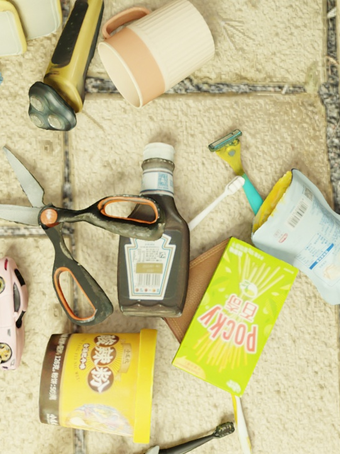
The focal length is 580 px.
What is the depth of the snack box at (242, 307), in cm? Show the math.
Opposite edges: (263, 251), (205, 381)
True size: about 15.8 cm
Size in the image = sqrt((263 - 205)^2 + (381 - 251)^2) = 142 px
Distance = focal length * true size / size in the image = 580 * 15.8 / 142 = 64.5 cm
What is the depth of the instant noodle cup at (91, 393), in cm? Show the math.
Opposite edges: (39, 386), (152, 386)
True size: about 12.0 cm
Size in the image = 152 - 39 = 113 px
Distance = focal length * true size / size in the image = 580 * 12.0 / 113 = 61.6 cm
